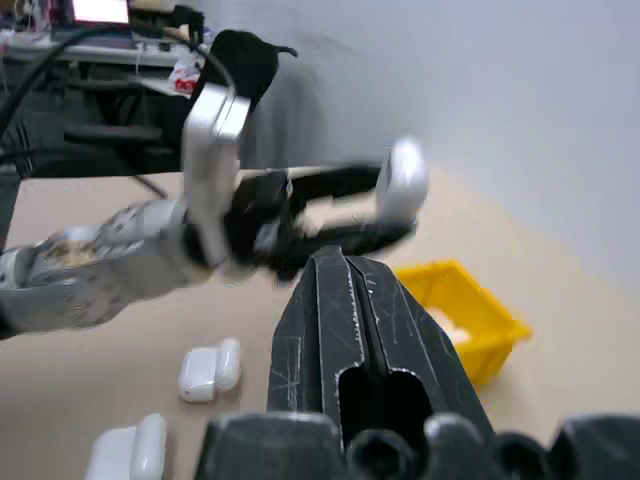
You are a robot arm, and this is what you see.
**Question:** what depth is the spot at pixel x=234, y=103 at
Give it in inches.
**Answer:** 7.7

**Question:** Distance to the spot at pixel x=40, y=256 exceeds distance to the spot at pixel x=386, y=292 by how much? Give it in inches.
**Answer:** 7.2

**Question:** How far into the scene is the spot at pixel x=38, y=311, counting from the camera? Give it in inches.
**Answer:** 10.1

**Question:** how far between the spot at pixel x=234, y=103 and the spot at pixel x=263, y=253
Give it in inches.
**Answer:** 3.5

**Question:** Camera-to-spot at pixel x=289, y=181 range? Give it in inches.
**Answer:** 10.1

**Question:** How far does the spot at pixel x=386, y=292 sit from the spot at pixel x=176, y=227? Give it in inches.
**Answer:** 7.9

